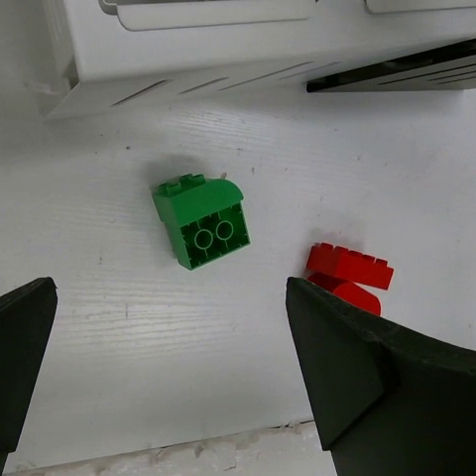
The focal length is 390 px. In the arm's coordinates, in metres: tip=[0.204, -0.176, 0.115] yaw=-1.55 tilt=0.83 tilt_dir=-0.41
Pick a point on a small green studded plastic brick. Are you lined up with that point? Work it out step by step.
Small green studded plastic brick: pixel (198, 208)
Going straight down, the gripper lands at: (104, 245)
Error right in the picture ≈ 0.050 m
Error up in the picture ≈ 0.023 m
Picture right, in the arm's axes = (cos(yaw), sin(yaw)) = (cos(-1.55), sin(-1.55)) = (0.021, -1.000)
Picture up, in the arm's axes = (-sin(yaw), cos(yaw)) = (1.000, 0.021)
Move = error right · picture right + error up · picture up = 0.050 · (0.021, -1.000) + 0.023 · (1.000, 0.021) = (0.024, -0.050) m
Target = tip + move = (0.204, -0.176) + (0.024, -0.050) = (0.228, -0.226) m
Distance to move = √(0.024² + (-0.050)²) = 0.055 m
Lined up (within 0.02 m)? 0.055 ≥ 0.02, so no
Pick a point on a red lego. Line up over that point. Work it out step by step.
Red lego: pixel (335, 262)
Going straight down, the gripper lands at: (104, 245)
Error right in the picture ≈ 0.168 m
Error up in the picture ≈ -0.021 m
Picture right, in the arm's axes = (cos(yaw), sin(yaw)) = (cos(-1.55), sin(-1.55)) = (0.021, -1.000)
Picture up, in the arm's axes = (-sin(yaw), cos(yaw)) = (1.000, 0.021)
Move = error right · picture right + error up · picture up = 0.168 · (0.021, -1.000) + (-0.021) · (1.000, 0.021) = (-0.017, -0.168) m
Target = tip + move = (0.204, -0.176) + (-0.017, -0.168) = (0.187, -0.344) m
Distance to move = √((-0.017)² + (-0.168)²) = 0.169 m
Already lined up (within 0.02 m)? 0.169 ≥ 0.02, so no
